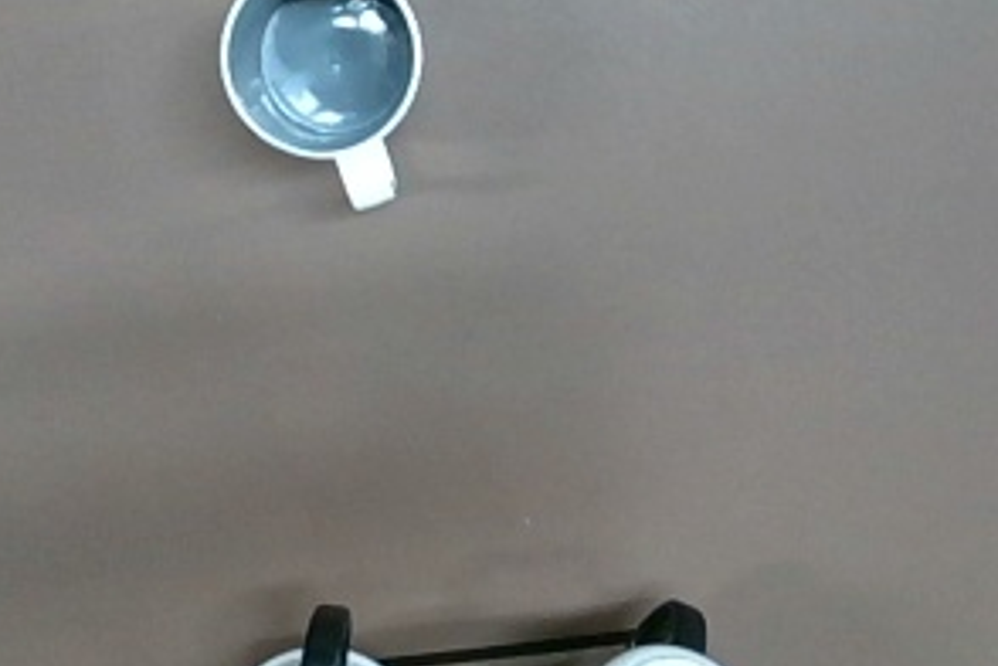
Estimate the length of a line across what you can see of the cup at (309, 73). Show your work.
Actual span ~ 9.0 cm
Opposite edges: (221, 55), (410, 95)
Span in the image = sqrt((410 - 221)**2 + (95 - 55)**2) = 193 px
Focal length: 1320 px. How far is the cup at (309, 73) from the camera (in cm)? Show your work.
Depth = focal length * actual span / span in the image = 1320 * 9.0 / 193 = 61.6 cm
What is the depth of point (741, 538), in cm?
65.5
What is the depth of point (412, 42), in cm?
57.3
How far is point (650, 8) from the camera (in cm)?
62.3
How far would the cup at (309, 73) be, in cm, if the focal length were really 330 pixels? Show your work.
Depth = focal length * actual span / span in the image = 330 * 9.0 / 193 = 15.4 cm
